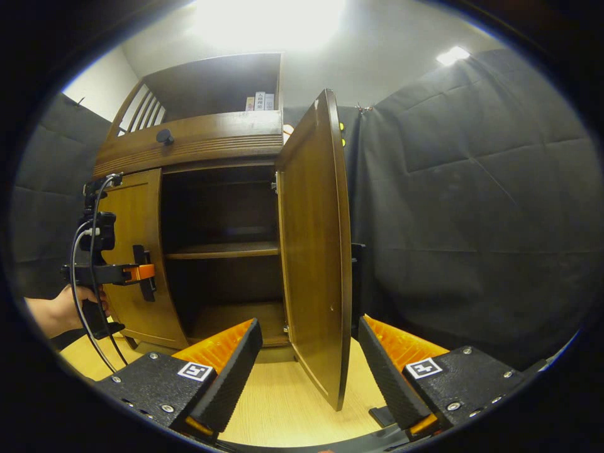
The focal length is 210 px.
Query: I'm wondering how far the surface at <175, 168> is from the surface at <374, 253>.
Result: About 88.1 cm.
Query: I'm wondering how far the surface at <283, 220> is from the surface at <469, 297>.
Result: About 66.3 cm.
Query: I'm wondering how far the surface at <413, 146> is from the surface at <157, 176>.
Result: About 87.4 cm.
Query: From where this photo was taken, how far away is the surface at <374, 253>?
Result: I'd estimate 91.4 cm.
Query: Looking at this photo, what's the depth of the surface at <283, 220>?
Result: About 40.8 cm.
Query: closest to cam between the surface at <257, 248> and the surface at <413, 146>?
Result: The surface at <257, 248>.
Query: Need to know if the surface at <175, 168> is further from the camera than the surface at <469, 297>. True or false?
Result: false
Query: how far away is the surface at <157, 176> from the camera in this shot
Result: About 33.3 cm from the camera.
